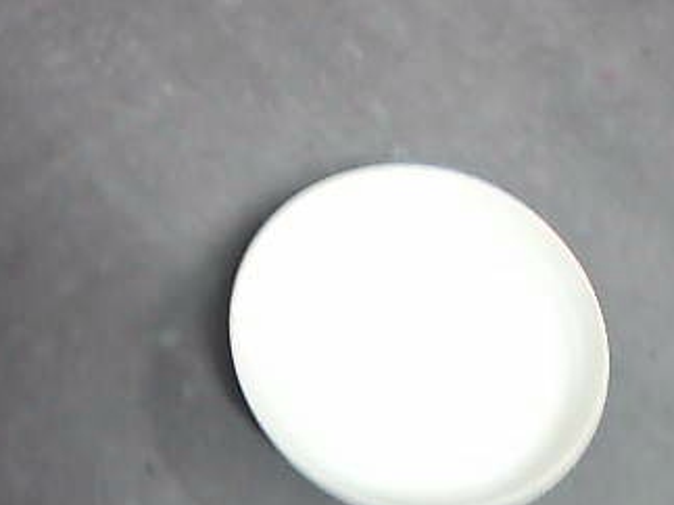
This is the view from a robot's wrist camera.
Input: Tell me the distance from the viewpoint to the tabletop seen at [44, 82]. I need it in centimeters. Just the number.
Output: 55.8
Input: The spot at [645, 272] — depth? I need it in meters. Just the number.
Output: 0.563
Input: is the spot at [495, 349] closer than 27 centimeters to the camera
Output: no
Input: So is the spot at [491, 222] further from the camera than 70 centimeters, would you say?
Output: no
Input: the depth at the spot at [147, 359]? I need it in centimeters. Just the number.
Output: 49.9
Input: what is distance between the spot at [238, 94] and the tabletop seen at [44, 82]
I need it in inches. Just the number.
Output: 4.0
